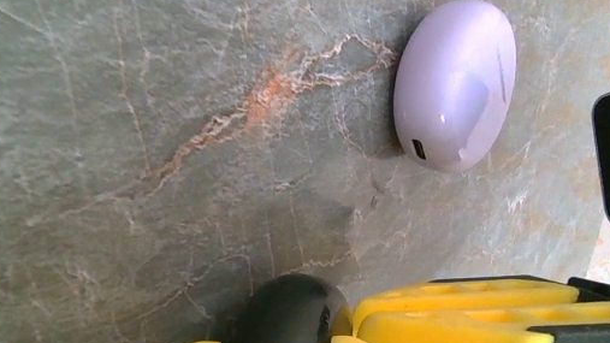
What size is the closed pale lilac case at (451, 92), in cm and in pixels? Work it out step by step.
Physical size ≈ 4.6 cm
Endpoints: (433, 167), (475, 0)
Size in pixels = √((475 − 433)² + (167 − 0)²) = 172 px
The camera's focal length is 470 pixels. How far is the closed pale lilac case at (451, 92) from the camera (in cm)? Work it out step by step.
Depth = focal length × physical size / size in pixels = 470 × 4.6 / 172 = 12.6 cm
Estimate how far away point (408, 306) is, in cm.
12.3
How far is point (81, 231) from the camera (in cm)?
7.7
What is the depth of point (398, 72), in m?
0.129
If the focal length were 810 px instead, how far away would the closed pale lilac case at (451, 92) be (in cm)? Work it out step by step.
Depth = focal length × physical size / size in pixels = 810 × 4.6 / 172 = 21.7 cm
